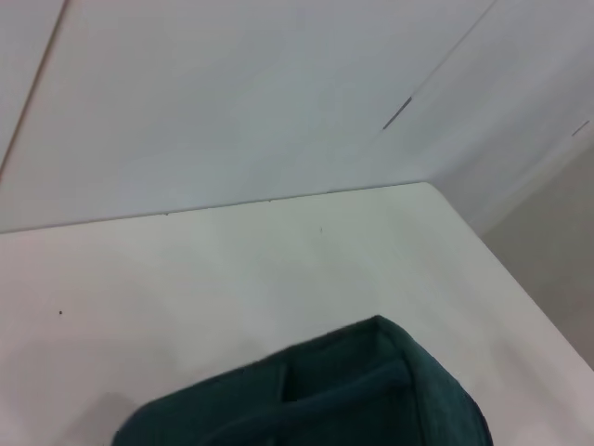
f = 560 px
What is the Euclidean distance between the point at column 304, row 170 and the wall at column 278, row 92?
15.3 centimetres.
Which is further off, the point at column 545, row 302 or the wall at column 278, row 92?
The point at column 545, row 302.
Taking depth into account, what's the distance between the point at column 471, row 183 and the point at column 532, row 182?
41.0 centimetres.
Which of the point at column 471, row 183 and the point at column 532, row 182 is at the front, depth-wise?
The point at column 471, row 183.
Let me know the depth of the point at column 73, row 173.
37.4 centimetres.
